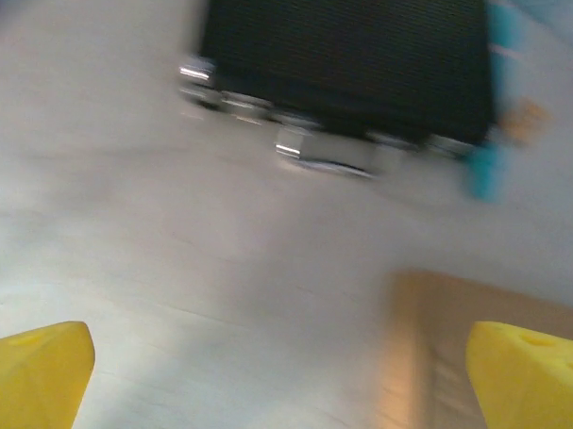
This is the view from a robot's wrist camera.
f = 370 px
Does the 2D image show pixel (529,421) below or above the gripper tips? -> below
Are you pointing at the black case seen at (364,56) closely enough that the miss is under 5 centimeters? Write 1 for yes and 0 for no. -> 0
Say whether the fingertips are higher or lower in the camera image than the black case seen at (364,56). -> lower
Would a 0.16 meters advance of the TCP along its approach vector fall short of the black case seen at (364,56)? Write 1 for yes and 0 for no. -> 1
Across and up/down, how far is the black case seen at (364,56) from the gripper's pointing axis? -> 7.7 centimeters to the right, then 4.7 centimeters up
